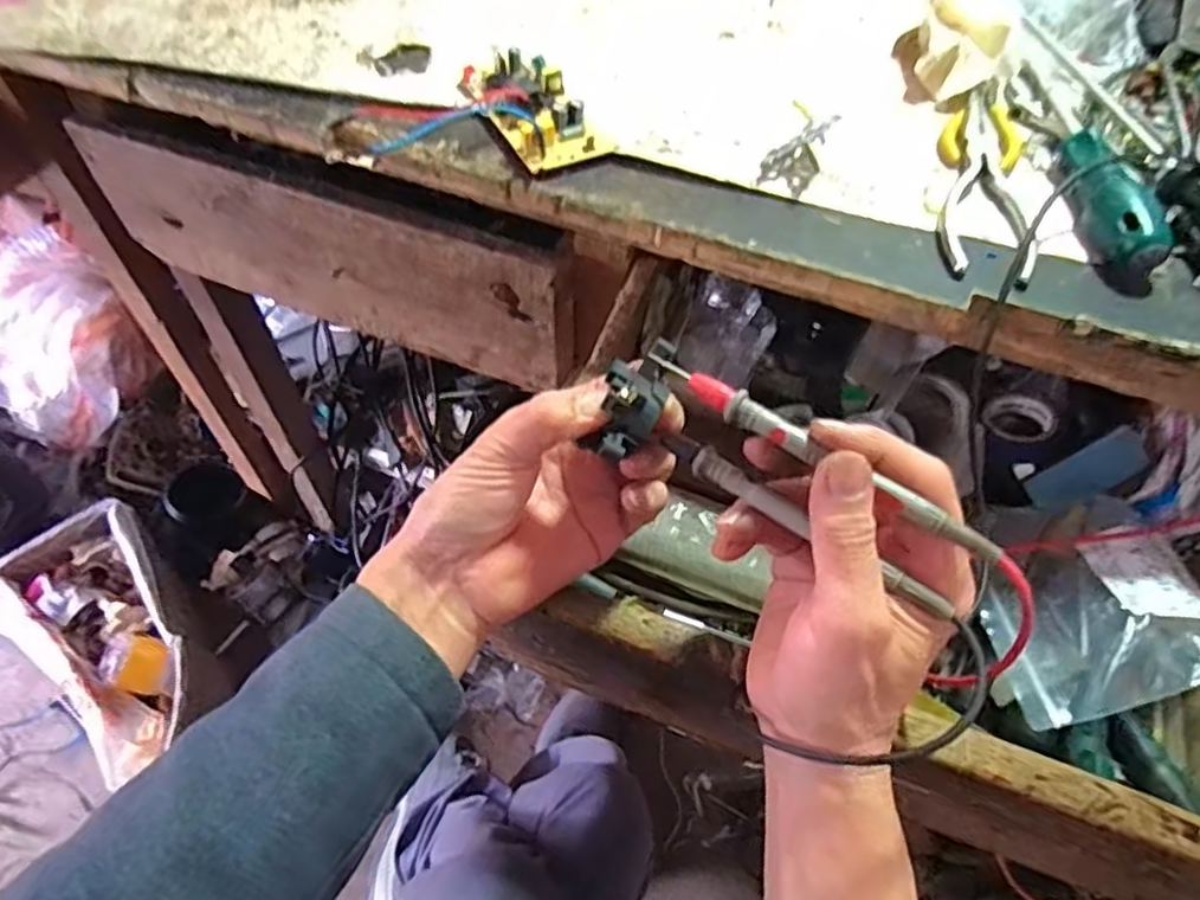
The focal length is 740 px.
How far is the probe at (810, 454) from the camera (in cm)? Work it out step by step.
Opposite edges: (649, 361), (1002, 551)
Real span parallel to the image plane: about 15.3 cm
Apparent span = sqrt((1002 - 649)^2 + (551 - 361)^2) = 401 px
Depth = focal length * real span / apparent span = 740 * 15.3 / 401 = 28.2 cm
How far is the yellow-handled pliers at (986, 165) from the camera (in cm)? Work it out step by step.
Opposite edges: (964, 94), (964, 275)
Real span parallel to the image plane: about 10.0 cm
Apparent span = 275 - 94 = 181 px
Depth = focal length * real span / apparent span = 740 * 10.0 / 181 = 40.9 cm
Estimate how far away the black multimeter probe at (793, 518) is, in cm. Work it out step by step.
Opposite edges: (667, 437), (952, 622)
Real span parallel to the image plane: about 13.4 cm
Apparent span = sqrt((952 - 667)^2 + (622 - 437)^2) = 340 px
Depth = focal length * real span / apparent span = 740 * 13.4 / 340 = 29.2 cm
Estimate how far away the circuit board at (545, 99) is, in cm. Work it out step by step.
Opposite edges: (498, 51), (589, 160)
Real span parallel to the image plane: about 8.1 cm
Apparent span = sqrt((589 - 498)^2 + (160 - 51)^2) = 142 px
Depth = focal length * real span / apparent span = 740 * 8.1 / 142 = 42.2 cm
